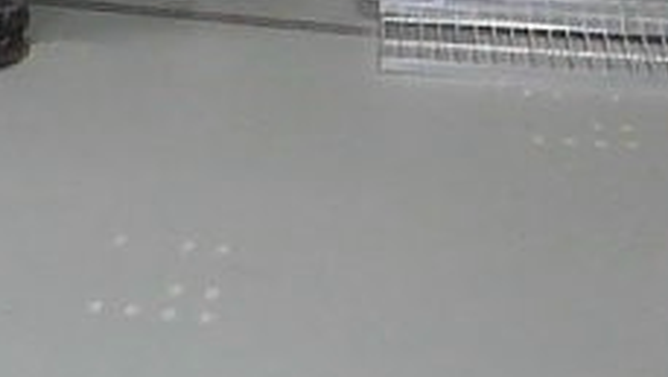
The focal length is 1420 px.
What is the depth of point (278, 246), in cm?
217.1
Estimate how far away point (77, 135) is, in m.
2.46
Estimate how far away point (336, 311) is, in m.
2.08
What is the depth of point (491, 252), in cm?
218.1
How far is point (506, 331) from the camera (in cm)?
199.7
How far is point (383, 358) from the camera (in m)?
1.98
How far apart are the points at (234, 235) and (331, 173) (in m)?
0.27
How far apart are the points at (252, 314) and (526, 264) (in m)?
0.43
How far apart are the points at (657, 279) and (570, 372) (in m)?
0.28
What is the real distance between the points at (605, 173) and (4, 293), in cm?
101.9
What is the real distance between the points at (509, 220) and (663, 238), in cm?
24.2
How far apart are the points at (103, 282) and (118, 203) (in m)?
0.21
